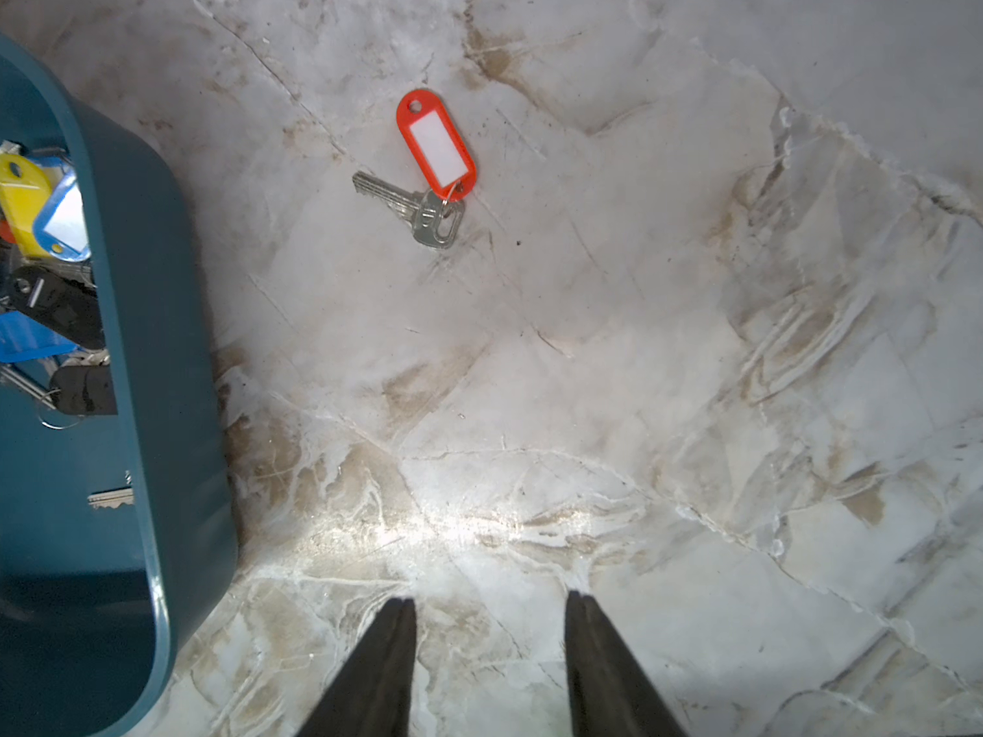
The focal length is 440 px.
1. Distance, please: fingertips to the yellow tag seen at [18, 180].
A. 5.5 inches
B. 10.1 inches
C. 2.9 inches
B
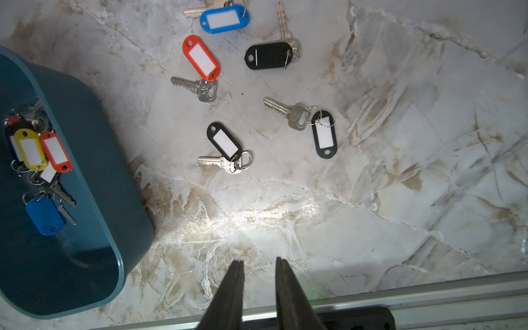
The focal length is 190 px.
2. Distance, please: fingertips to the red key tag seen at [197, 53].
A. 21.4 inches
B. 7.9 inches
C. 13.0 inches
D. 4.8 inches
B
